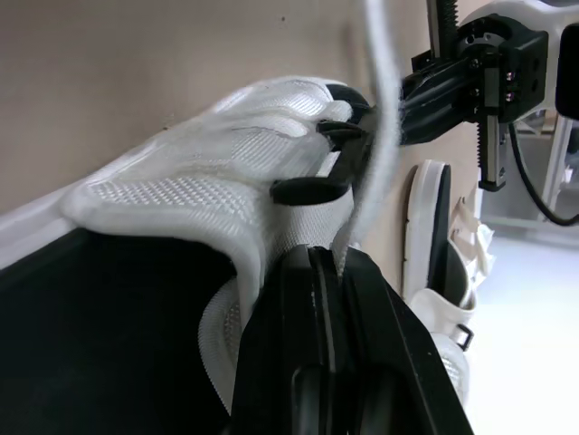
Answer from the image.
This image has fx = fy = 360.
- How far from the camera would you say the spot at pixel (46, 33) is?
(1) 15.4 cm
(2) 7.8 cm
- (2) 7.8 cm
- Find the distance between the spot at pixel (148, 101) and the camera.
(1) 15.7 cm
(2) 37.5 cm
(3) 10.2 cm
(4) 24.3 cm
- (3) 10.2 cm
- Which has more distance from the camera: the spot at pixel (539, 100) or the spot at pixel (307, 228)?
(1) the spot at pixel (307, 228)
(2) the spot at pixel (539, 100)
- (2) the spot at pixel (539, 100)
- Find the distance between the spot at pixel (118, 57) and the camera.
(1) 13.6 cm
(2) 6.3 cm
(3) 20.0 cm
(4) 9.3 cm
- (4) 9.3 cm
